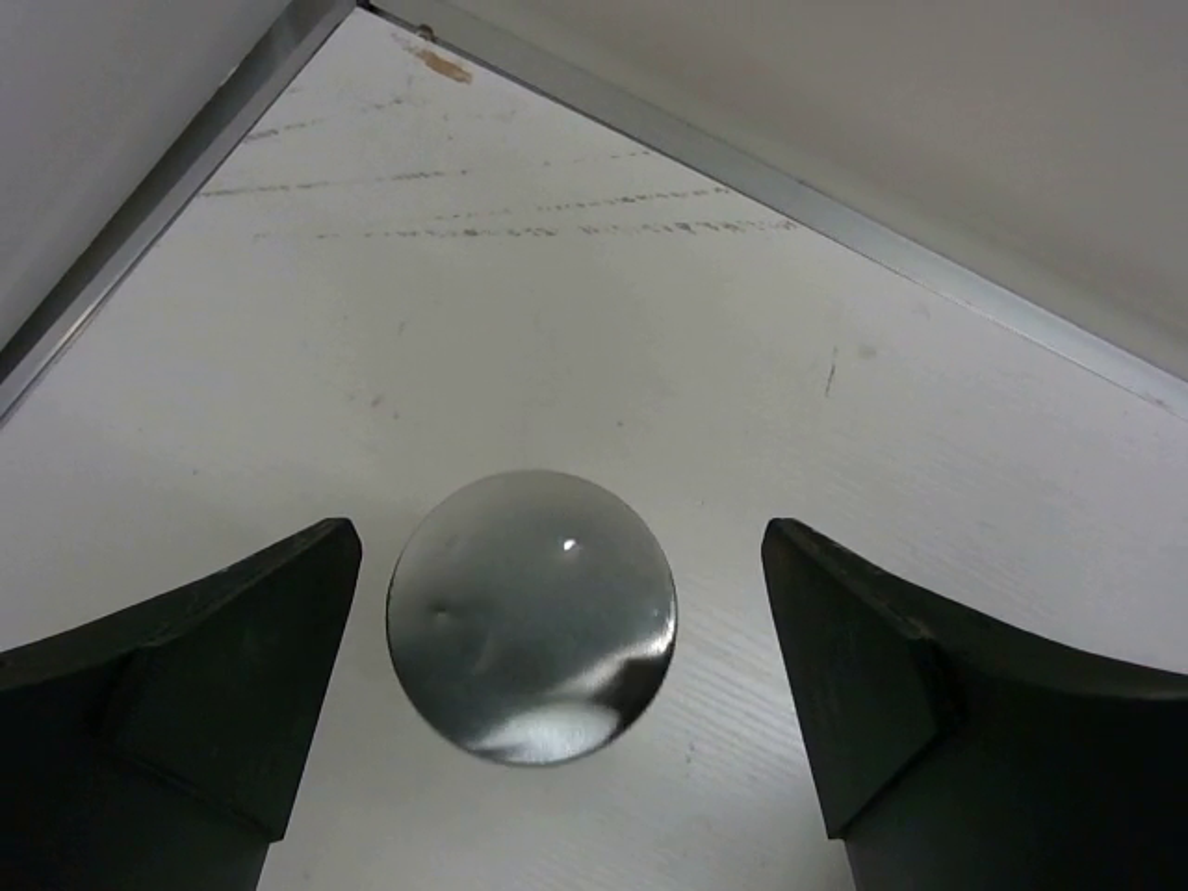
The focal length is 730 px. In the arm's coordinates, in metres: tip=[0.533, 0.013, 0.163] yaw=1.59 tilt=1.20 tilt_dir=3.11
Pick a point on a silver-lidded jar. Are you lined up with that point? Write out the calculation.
Silver-lidded jar: at (533, 617)
Going straight down, the gripper lands at: (557, 536)
Gap right in the picture ~ -0.005 m
Gap up in the picture ~ -0.017 m
Picture right, in the arm's axes = (cos(yaw), sin(yaw)) = (cos(1.59), sin(1.59)) = (-0.019, 1.000)
Picture up, in the arm's axes = (-sin(yaw), cos(yaw)) = (-1.000, -0.019)
Move = gap right * picture right + gap up * picture up = -0.005 * (-0.019, 1.000) + (-0.017) * (-1.000, -0.019) = (0.017, -0.005) m
Goal = tip + move = (0.533, 0.013) + (0.017, -0.005) = (0.550, 0.008) m
Length of the move = sqrt(0.017**2 + (-0.005)**2) = 0.018 m
Lined up (within 0.02 m)? 0.018 < 0.02, so yes
